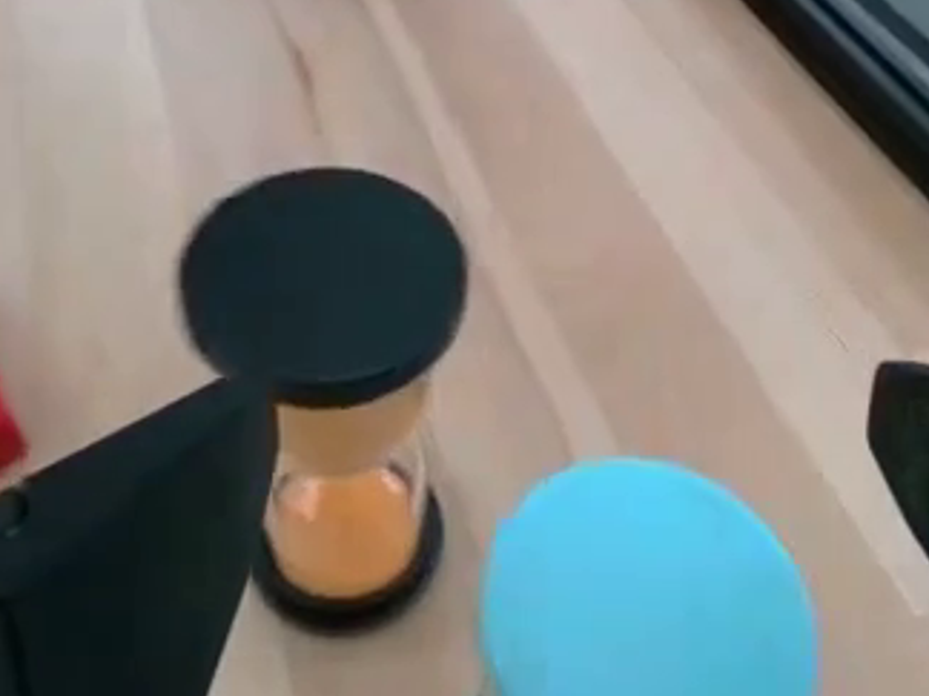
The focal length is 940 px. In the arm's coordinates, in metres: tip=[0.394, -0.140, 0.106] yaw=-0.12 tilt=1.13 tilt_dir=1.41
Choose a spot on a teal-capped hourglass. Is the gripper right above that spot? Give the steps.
Teal-capped hourglass: at (643, 617)
Where the gripper would land: (560, 516)
Error right in the image ≈ 0.011 m
Error up in the image ≈ -0.014 m
Image right, in the arm's axes = (cos(yaw), sin(yaw)) = (cos(-0.12), sin(-0.12)) = (0.993, -0.120)
Image up, in the arm's axes = (-sin(yaw), cos(yaw)) = (0.120, 0.993)
Move = error right * image right + error up * image up = 0.011 * (0.993, -0.120) + (-0.014) * (0.120, 0.993) = (0.009, -0.015) m
New position = tip + move = (0.394, -0.140) + (0.009, -0.015) = (0.403, -0.155) m
Length of the move = sqrt(0.009^2 + (-0.015)^2) = 0.017 m
Lined up (within 0.02 m)? 0.017 < 0.02, so yes
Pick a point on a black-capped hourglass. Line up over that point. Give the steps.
Black-capped hourglass: at (325, 405)
Where the gripper would land: (560, 516)
Error right in the image ≈ -0.034 m
Error up in the image ≈ 0.019 m
Image right, in the arm's axes = (cos(yaw), sin(yaw)) = (cos(-0.12), sin(-0.12)) = (0.993, -0.120)
Image up, in the arm's axes = (-sin(yaw), cos(yaw)) = (0.120, 0.993)
Move = error right * image right + error up * image up = -0.034 * (0.993, -0.120) + 0.019 * (0.120, 0.993) = (-0.031, 0.023) m
New position = tip + move = (0.394, -0.140) + (-0.031, 0.023) = (0.363, -0.117) m
Length of the move = sqrt((-0.031)^2 + 0.023^2) = 0.039 m
Lined up before moving (within 0.02 m)? 0.039 >= 0.02, so no
